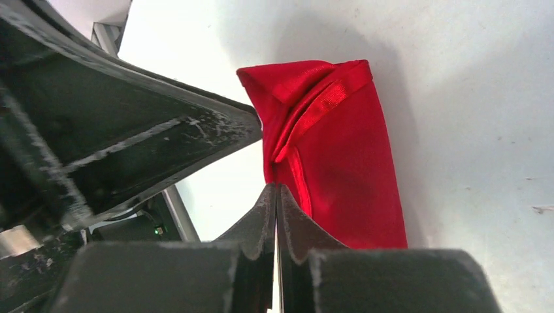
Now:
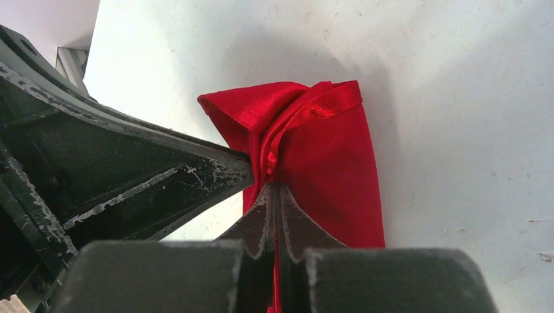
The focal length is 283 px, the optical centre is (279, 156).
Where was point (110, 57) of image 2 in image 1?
[146, 32]
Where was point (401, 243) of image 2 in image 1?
[414, 202]
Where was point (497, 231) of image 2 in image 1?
[498, 189]
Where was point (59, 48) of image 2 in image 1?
[95, 23]
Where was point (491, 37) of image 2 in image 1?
[507, 16]
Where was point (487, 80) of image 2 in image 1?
[500, 55]
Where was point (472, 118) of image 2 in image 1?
[484, 89]
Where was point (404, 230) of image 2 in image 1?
[416, 189]
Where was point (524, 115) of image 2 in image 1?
[530, 86]
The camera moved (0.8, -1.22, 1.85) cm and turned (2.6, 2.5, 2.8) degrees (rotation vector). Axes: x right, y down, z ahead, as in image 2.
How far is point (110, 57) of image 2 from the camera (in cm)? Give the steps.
In image 1: (146, 32)
Lens distortion: small
Without the rotation = (146, 32) rotated by (-2.6, -2.5, -2.8) degrees = (128, 51)
Shift in x = 128 - 110 = 18 px
Pixels from centre = 128 - 279 = -151 px
Depth = (focal length * move right - pixels from centre * move ahead) / shift = (283 * 0.8 - (-151) * 1.85) / 18 = (226.4 - (-279.35)) / 18 = 505.75 / 18 = 28.1 cm
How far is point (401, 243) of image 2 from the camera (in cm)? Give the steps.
In image 1: (414, 202)
Lens distortion: small
Without the rotation = (414, 202) rotated by (-2.6, -2.5, -2.8) degrees = (402, 208)
Shift in y = 208 - 243 = -35 px
Pixels from centre = 208 - 156 = 52 px
Depth = (focal length * move down - pixels from centre * move ahead) / shift = (283 * (-1.22) - 52 * 1.85) / (-35) = (-345.26 - 96.2) / (-35) = -441.46 / (-35) = 12.6 cm
